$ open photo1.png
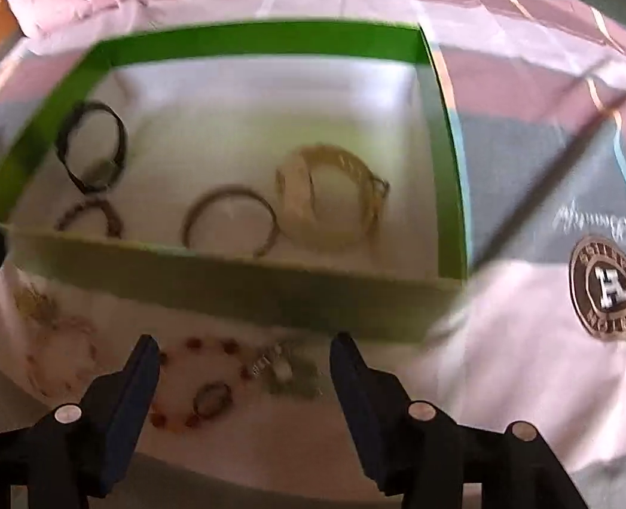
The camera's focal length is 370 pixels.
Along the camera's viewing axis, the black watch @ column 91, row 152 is 0.269 m out.
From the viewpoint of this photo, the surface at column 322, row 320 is 0.174 m away.
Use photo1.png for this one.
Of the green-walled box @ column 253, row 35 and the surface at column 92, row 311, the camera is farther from the green-walled box @ column 253, row 35.
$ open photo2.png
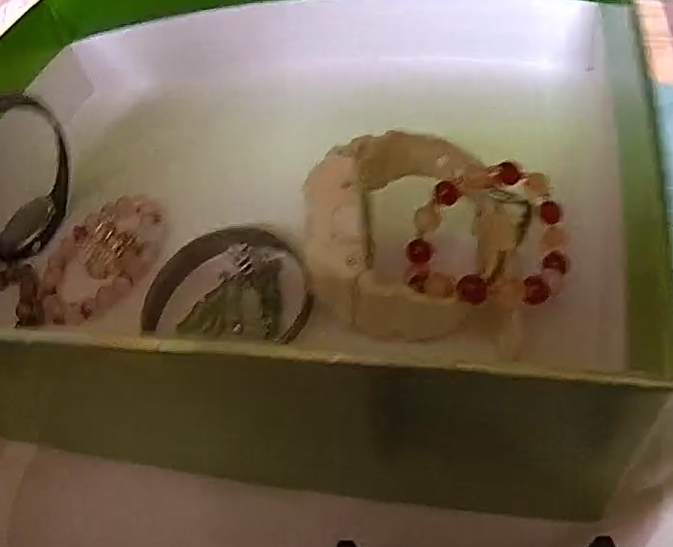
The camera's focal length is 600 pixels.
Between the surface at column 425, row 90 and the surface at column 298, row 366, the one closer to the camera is the surface at column 298, row 366.
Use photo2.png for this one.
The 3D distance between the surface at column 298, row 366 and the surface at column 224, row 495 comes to 0.081 m.
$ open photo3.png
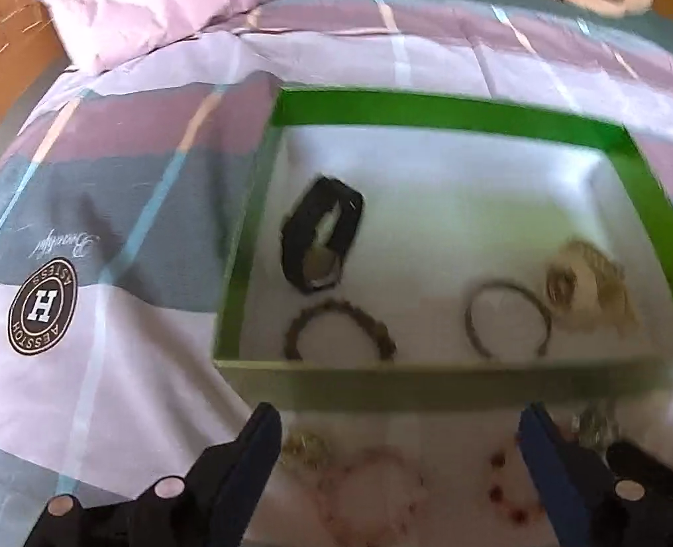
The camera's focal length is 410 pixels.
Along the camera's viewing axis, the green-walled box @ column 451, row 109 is 0.273 m out.
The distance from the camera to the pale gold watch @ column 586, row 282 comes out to 0.211 m.
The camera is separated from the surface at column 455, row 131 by 0.289 m.
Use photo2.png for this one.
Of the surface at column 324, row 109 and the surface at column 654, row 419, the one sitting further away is the surface at column 324, row 109.
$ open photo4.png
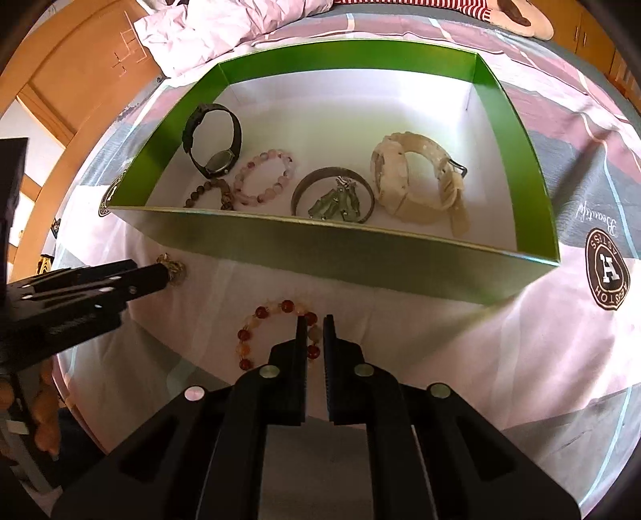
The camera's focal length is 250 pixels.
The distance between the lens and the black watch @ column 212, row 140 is 0.233 m.
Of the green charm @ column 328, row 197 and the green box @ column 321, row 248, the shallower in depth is the green box.
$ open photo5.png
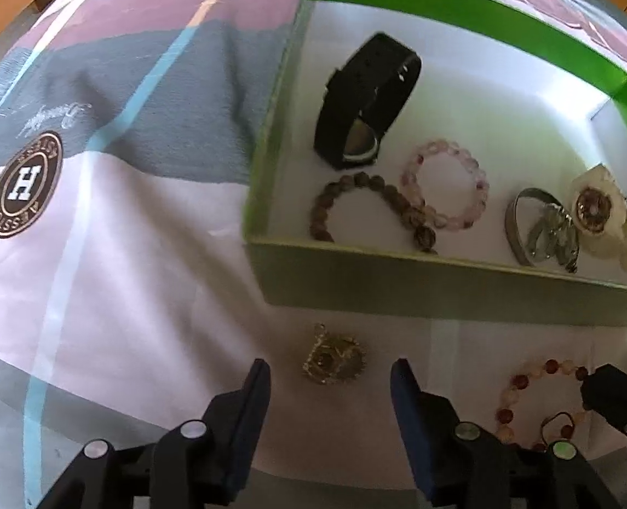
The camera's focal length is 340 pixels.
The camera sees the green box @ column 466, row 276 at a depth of 0.091 m.
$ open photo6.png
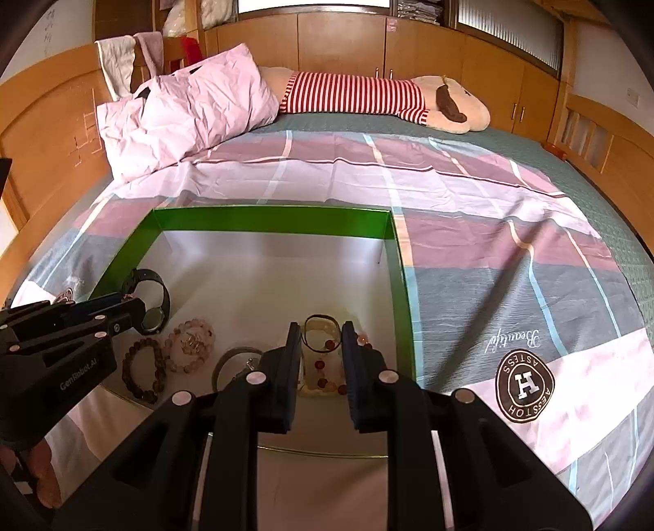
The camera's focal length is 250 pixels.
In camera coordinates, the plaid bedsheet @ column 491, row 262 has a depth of 0.279 m.
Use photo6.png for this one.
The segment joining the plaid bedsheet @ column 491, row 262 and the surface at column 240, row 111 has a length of 0.690 m.
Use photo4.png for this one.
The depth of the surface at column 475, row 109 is 0.159 m.
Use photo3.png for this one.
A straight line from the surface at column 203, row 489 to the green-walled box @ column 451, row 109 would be 0.280 m long.
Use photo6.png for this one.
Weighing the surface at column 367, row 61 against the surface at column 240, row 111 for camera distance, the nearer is the surface at column 240, row 111.
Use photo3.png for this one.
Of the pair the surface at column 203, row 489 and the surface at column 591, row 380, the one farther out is the surface at column 591, row 380.
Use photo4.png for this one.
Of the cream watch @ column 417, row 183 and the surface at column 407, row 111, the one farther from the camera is the surface at column 407, row 111.
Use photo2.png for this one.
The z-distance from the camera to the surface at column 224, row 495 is 0.155 m.
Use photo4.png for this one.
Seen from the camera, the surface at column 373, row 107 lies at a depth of 0.208 m.
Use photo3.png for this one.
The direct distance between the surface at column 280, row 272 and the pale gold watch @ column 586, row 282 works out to 0.193 m.
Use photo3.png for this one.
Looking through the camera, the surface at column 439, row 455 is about 0.198 m away.
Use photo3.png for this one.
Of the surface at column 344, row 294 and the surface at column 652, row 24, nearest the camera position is the surface at column 344, row 294.
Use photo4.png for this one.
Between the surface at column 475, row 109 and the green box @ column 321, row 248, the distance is 0.203 m.
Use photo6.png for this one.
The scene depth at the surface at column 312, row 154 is 0.506 m.
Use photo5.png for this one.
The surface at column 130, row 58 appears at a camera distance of 0.213 m.
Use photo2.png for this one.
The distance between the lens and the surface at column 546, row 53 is 0.242 m.
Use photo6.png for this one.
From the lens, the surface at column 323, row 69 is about 0.870 m away.
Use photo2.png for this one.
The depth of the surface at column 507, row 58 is 0.250 m.
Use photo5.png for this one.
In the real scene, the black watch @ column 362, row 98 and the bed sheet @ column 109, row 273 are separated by 0.144 m, point to point.
